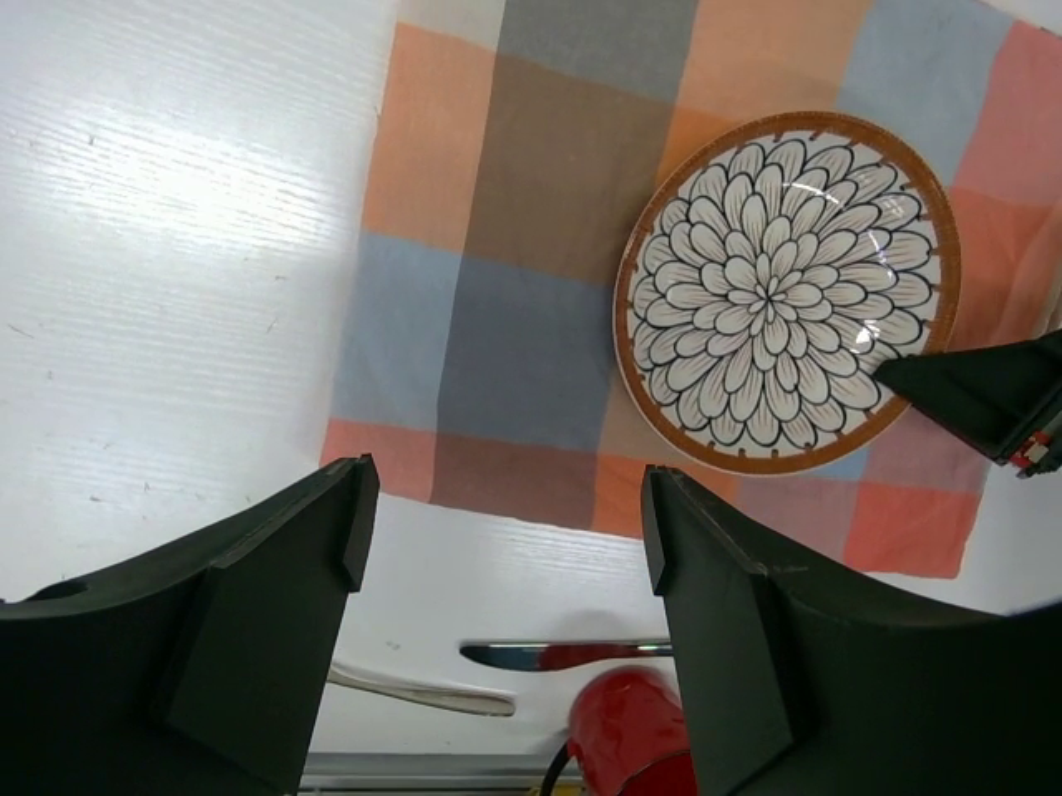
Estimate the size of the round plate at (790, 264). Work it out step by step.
Real size ~ 20.9 cm
Edge pixels: (683, 449), (888, 133)
Apparent size = sqrt((888 - 683)**2 + (449 - 133)**2) = 377 px
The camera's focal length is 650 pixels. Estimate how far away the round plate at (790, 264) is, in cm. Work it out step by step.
Distance = focal length * real size / apparent size = 650 * 20.9 / 377 = 36.0 cm
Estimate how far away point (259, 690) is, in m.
0.096
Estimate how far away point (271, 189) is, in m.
0.324
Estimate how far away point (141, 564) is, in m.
0.087
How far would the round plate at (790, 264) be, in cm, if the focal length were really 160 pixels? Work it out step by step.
Distance = focal length * real size / apparent size = 160 * 20.9 / 377 = 8.9 cm
